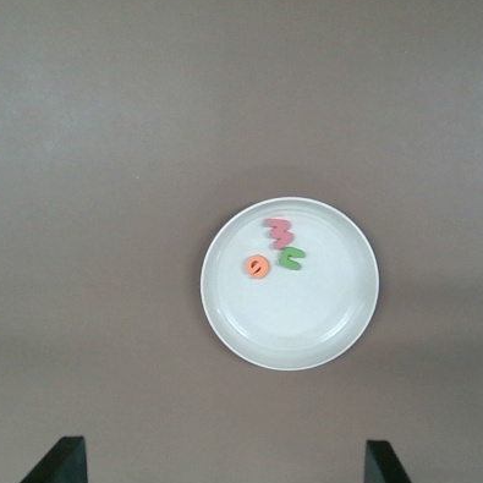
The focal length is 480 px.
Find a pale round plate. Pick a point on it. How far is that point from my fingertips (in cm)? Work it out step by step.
Where the fingertips would meet: at (229, 450), depth ≈ 16.4 cm
Pale round plate: at (289, 319), depth ≈ 55.6 cm
Forward = object depth − fingertip depth = 55.6 − 16.4 = 39.2 cm
Right of the fingertips ≈ 4.4 cm
Down from the fingertips ≈ -1.1 cm
Straight-line distance = √(forward² + right² + down²) = √(39.2² + 4.4² + (-1.1)²) = 39.5 cm
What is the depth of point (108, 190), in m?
0.532
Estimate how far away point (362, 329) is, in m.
0.536
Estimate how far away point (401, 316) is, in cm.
55.8
